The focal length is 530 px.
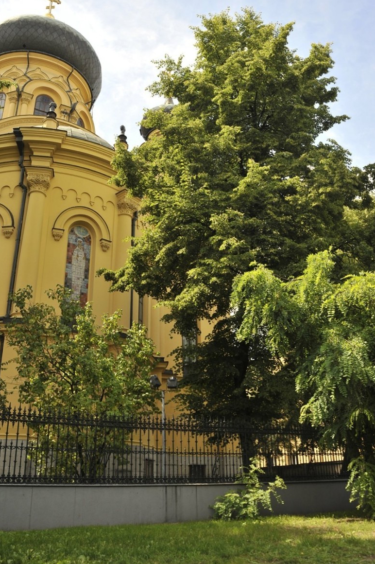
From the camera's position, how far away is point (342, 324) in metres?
10.4

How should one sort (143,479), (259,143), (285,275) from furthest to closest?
(259,143)
(285,275)
(143,479)

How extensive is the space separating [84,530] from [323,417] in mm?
4633

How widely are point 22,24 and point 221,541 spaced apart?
90.1 ft

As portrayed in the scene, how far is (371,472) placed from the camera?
33.6ft

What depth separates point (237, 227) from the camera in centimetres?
1359

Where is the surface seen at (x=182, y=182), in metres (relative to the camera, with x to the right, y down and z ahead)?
(-0.15, -2.83, 14.99)

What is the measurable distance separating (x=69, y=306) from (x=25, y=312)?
3.72ft

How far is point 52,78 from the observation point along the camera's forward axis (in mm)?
27293

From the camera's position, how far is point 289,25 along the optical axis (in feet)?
51.5

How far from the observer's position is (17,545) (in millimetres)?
7111

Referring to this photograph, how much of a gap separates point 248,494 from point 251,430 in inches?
67.2

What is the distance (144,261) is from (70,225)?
5.85 meters

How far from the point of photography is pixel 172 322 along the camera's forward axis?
73.3 ft

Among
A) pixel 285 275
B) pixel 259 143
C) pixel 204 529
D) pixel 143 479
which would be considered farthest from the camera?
pixel 259 143

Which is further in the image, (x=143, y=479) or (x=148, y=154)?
(x=148, y=154)

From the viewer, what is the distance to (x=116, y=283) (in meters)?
16.1

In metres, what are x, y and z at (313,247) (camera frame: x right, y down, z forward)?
(3.20, -0.87, 13.43)

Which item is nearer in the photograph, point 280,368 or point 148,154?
point 280,368

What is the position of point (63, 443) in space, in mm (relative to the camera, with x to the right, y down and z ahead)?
(-2577, 3356, 11071)

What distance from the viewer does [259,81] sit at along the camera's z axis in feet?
49.9

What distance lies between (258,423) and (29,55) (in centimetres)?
2314
